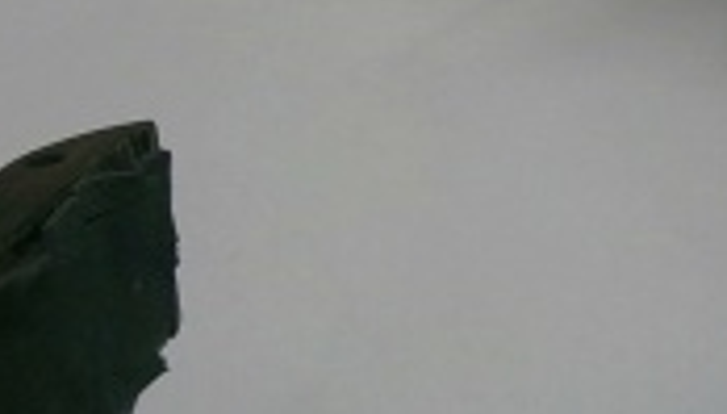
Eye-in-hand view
Prompt: How much distance separates the camera from the surface at (444,27)? No need to be exact. Reply in plain English.
Response: The camera is separated from the surface at (444,27) by 387 mm.

Prompt: distance camera the surface at (678,319)
No need to be exact. Reply in plain English.
Response: The z-distance from the camera to the surface at (678,319) is 242 mm.

Prompt: Depth reading at the surface at (348,186)? No need to be exact. Reply in plain English.
Response: The depth of the surface at (348,186) is 291 mm.

Prompt: Range to the surface at (424,186)? No need to be exact. Reply in plain English.
Response: The depth of the surface at (424,186) is 291 mm.

Prompt: How far away from the viewer does the surface at (94,48) sit? No need to be exact. Reply in plain English.
Response: The camera sees the surface at (94,48) at a depth of 361 mm.

Prompt: Which is closest to the camera between the surface at (486,407) and the surface at (641,223)? Reply in plain English.
Response: Comparing the surface at (486,407) and the surface at (641,223), the smaller distance from the camera belongs to the surface at (486,407).

